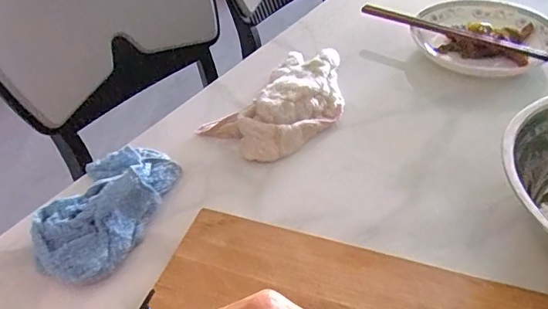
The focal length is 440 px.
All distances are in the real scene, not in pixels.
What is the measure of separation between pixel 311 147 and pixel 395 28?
24.0cm

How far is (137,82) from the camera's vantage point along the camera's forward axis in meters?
0.805

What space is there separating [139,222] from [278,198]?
0.127 meters

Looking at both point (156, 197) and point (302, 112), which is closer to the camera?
point (156, 197)

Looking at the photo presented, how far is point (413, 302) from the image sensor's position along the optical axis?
0.305 meters

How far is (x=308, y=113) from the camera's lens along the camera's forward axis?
0.479 m

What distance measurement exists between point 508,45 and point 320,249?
0.357 metres

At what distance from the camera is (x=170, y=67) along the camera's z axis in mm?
838

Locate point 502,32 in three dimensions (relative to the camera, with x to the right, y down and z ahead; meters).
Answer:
(0.281, -0.150, 0.544)

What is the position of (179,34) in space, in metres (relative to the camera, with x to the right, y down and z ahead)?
(-0.222, -0.282, 1.039)

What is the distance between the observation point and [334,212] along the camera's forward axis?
1.304 ft

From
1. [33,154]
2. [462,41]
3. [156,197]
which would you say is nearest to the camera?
[156,197]

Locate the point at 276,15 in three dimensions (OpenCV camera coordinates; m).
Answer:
(0.006, -0.316, 1.003)

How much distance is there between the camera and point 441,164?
0.435 m

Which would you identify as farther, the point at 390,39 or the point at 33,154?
the point at 33,154

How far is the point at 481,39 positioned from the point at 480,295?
35.1 centimetres

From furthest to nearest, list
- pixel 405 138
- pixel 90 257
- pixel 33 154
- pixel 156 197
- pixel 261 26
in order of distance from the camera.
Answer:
pixel 33 154, pixel 261 26, pixel 405 138, pixel 156 197, pixel 90 257

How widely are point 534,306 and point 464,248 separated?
7.6cm

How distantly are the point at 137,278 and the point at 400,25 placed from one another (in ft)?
1.471

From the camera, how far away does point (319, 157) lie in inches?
17.62

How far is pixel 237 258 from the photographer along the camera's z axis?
344mm

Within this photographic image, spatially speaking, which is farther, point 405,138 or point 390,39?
point 390,39

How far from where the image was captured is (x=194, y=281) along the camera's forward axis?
0.332m
